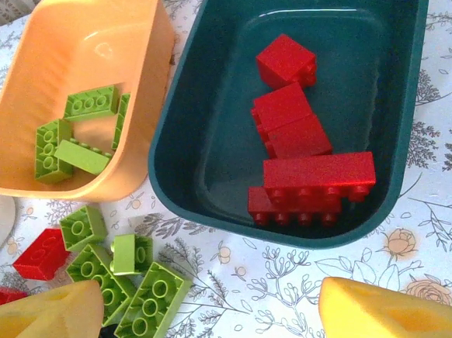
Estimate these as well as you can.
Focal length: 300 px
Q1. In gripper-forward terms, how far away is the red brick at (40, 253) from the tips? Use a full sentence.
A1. The along-axis distance from the fingertips to the red brick at (40, 253) works out to 15.5 cm.

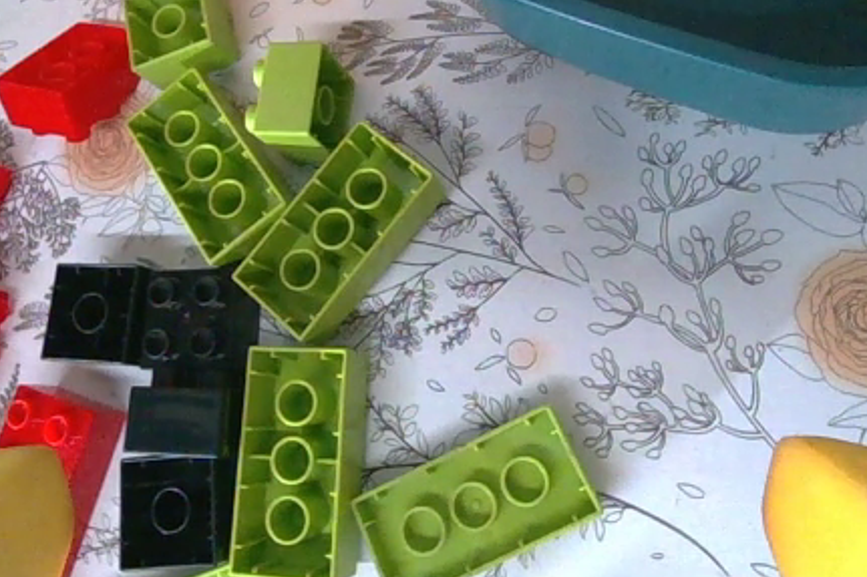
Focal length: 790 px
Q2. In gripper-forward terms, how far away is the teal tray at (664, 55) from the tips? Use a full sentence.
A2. The along-axis distance from the fingertips to the teal tray at (664, 55) works out to 11.1 cm.

